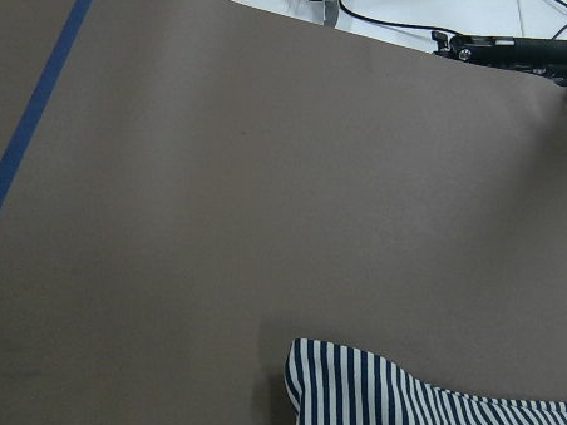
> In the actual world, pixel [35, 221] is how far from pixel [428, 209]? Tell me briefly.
Just about 0.230 m.
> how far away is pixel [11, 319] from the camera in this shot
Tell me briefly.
It's roughly 0.286 m from the lens.
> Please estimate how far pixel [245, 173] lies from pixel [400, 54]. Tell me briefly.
Estimated: 0.169 m.
